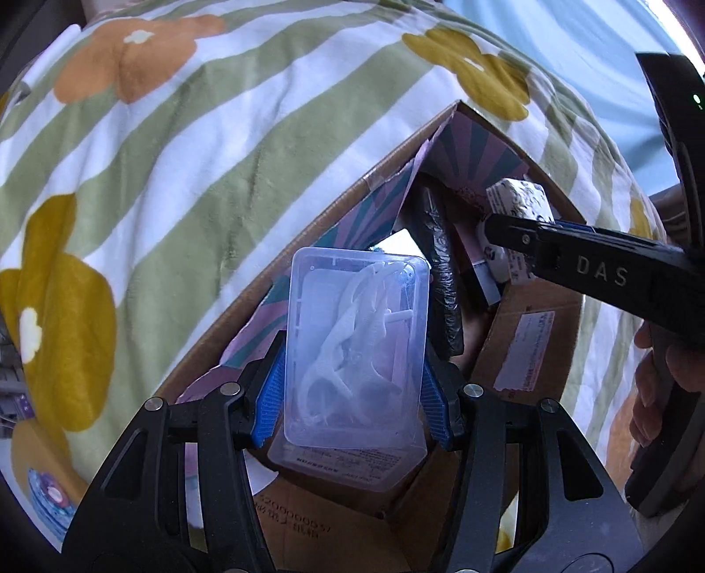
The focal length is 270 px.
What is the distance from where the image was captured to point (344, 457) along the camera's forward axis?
5.14 inches

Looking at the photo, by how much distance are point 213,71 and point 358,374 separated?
32.5 cm

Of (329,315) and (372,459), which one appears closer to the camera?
(329,315)

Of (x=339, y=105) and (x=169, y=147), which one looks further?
(x=339, y=105)

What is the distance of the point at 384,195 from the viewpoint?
15.5 cm

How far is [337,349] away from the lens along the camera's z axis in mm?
104

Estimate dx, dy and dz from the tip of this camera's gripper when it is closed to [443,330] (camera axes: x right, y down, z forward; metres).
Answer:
(0.070, 0.011, 0.068)

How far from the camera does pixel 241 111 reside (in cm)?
22.6

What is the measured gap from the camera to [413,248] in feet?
0.652

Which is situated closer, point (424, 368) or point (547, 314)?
point (424, 368)

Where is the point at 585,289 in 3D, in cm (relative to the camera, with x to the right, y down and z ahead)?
(7.9, 0.6, 6.7)

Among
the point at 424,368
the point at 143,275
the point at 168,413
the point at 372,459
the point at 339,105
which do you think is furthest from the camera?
the point at 339,105

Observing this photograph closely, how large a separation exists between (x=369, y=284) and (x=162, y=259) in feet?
0.556

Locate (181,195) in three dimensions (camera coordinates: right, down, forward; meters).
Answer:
(-0.147, -0.064, 0.192)

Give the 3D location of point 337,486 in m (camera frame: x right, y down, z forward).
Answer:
(-0.012, 0.158, 0.153)

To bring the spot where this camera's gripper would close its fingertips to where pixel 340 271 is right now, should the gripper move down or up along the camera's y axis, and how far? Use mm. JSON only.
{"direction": "up", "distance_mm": 35}

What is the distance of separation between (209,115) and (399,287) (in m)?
0.247

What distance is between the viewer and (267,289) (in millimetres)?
102

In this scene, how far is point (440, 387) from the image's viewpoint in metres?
0.078

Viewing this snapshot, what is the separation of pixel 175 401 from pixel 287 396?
47 mm

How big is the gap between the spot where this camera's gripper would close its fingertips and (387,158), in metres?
0.095

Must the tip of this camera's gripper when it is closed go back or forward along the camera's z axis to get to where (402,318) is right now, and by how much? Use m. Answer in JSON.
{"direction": "back", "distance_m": 0.021}

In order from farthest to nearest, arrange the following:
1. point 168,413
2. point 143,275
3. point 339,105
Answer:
point 339,105, point 143,275, point 168,413

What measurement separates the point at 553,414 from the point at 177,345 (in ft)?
0.711

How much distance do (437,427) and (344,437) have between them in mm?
44

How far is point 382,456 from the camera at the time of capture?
0.430ft

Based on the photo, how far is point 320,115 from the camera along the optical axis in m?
0.247
